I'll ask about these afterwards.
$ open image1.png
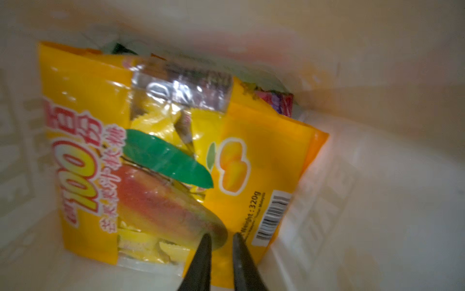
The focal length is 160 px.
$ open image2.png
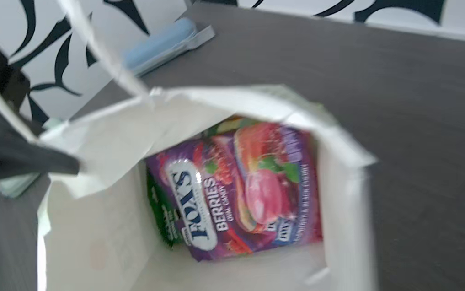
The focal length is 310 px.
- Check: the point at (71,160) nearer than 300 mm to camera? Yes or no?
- Yes.
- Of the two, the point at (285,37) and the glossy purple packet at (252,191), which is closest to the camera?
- The glossy purple packet at (252,191).
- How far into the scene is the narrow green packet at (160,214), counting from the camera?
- 315 mm.
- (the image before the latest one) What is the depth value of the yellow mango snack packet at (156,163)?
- 90 mm.
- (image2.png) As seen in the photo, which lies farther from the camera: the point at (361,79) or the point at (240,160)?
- The point at (361,79).
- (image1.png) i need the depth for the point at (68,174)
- 86 mm.
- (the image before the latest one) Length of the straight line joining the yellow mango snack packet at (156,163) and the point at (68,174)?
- 45 mm.
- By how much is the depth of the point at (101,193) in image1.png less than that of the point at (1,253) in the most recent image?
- 351 mm.
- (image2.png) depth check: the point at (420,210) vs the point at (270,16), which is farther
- The point at (270,16).
